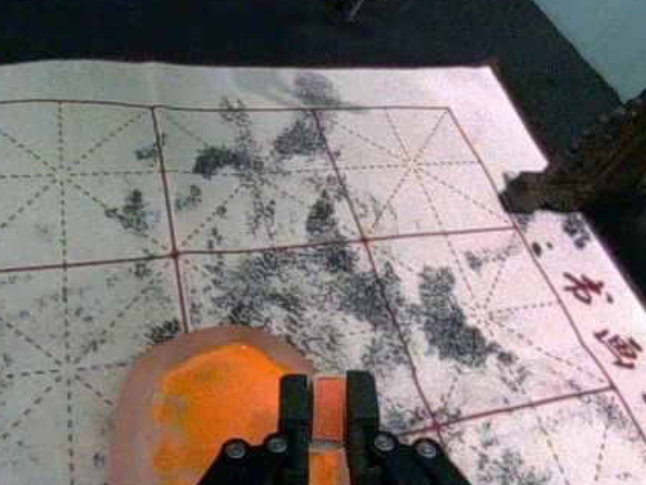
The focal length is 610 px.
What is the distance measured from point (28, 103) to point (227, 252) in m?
0.138

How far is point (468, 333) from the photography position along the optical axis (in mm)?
302

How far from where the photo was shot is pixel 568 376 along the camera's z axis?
0.299 m

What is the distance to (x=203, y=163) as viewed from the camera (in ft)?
1.050

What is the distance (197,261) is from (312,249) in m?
0.059

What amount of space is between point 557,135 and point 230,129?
226 millimetres

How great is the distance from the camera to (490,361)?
0.971ft

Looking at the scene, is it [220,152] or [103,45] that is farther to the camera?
[103,45]

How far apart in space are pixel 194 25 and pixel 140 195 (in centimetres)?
14.9

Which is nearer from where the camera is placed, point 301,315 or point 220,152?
point 301,315

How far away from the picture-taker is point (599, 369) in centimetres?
30.7

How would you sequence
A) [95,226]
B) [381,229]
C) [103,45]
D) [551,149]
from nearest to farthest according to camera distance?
[95,226] → [381,229] → [103,45] → [551,149]

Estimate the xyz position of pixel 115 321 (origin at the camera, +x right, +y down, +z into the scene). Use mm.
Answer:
(-89, 34, 258)

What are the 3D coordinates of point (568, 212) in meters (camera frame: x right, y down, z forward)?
(0.148, -0.019, 0.371)

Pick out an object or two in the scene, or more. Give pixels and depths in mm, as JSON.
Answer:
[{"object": "dish", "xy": [129, 465], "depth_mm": 218}, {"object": "block", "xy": [330, 413], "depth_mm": 166}]

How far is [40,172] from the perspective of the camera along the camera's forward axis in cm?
28.9

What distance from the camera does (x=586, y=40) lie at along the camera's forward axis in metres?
0.485

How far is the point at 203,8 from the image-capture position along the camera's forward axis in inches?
15.67
